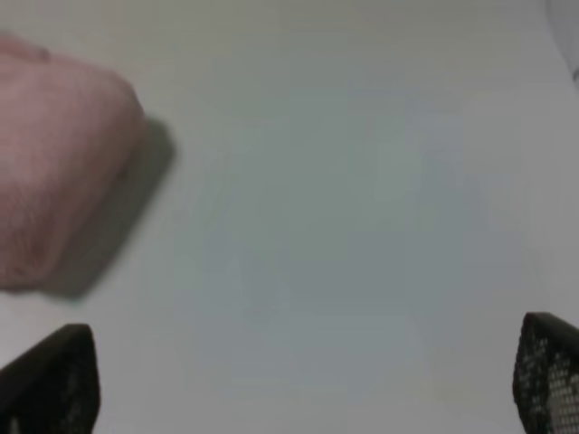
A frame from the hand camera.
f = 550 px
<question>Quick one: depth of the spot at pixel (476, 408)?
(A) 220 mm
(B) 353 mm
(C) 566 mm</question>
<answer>(B)</answer>
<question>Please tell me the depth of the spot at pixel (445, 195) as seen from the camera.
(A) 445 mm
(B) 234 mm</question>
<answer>(A)</answer>
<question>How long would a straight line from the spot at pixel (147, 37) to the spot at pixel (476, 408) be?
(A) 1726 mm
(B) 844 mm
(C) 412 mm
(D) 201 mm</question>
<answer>(C)</answer>
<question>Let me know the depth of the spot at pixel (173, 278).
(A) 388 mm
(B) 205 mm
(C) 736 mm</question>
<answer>(A)</answer>
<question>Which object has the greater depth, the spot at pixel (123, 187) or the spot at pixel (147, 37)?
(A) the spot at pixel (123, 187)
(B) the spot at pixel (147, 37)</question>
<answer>(B)</answer>
